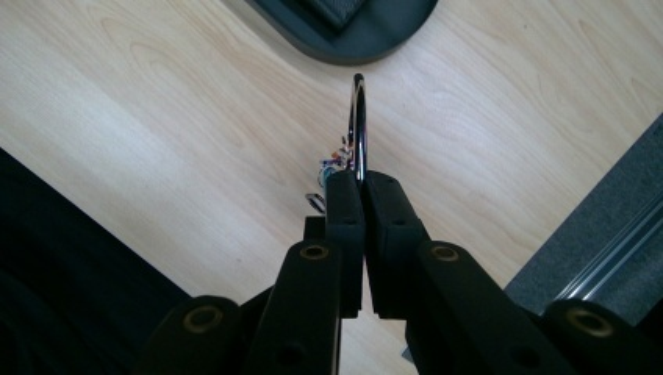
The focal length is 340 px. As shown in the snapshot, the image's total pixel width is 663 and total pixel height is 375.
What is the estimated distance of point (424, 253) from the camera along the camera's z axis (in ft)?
0.241

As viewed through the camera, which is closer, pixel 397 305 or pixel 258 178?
pixel 397 305

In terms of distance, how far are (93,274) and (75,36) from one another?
20.6cm

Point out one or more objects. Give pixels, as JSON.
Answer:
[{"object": "ring", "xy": [357, 117]}]

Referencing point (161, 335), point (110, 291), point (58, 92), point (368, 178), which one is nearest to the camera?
point (161, 335)

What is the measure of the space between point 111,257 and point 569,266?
1.270 meters

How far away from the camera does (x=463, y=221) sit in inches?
12.68

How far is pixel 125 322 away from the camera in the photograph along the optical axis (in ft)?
1.018

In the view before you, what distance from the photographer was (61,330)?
311 millimetres

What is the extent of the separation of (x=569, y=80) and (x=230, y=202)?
0.334m

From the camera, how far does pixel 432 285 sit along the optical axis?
6.5 centimetres

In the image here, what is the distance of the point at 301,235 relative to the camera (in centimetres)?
31.1

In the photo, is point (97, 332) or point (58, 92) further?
point (97, 332)

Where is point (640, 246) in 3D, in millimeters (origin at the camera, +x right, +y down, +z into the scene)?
(1008, 192, 1100)

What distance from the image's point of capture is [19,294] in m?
0.305

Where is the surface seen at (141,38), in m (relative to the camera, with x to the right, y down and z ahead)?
(-0.160, -0.126, 0.286)

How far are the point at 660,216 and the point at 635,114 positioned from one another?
1.103 metres

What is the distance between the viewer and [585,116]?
320 mm
